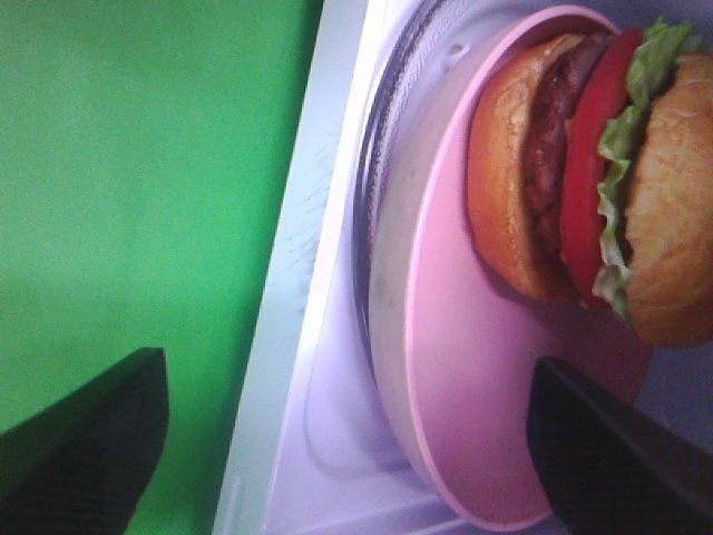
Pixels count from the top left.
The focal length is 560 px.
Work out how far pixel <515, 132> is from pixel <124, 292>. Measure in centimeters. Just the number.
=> 14.0
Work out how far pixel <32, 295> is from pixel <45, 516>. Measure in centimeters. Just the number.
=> 11.9
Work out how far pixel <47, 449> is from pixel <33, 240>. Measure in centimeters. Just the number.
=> 11.4
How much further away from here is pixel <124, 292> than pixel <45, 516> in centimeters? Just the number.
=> 11.9
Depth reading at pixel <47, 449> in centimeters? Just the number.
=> 7.5
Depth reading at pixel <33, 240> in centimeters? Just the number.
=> 17.0
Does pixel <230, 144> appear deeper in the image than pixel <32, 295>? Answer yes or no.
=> yes
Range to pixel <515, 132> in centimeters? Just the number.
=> 18.2
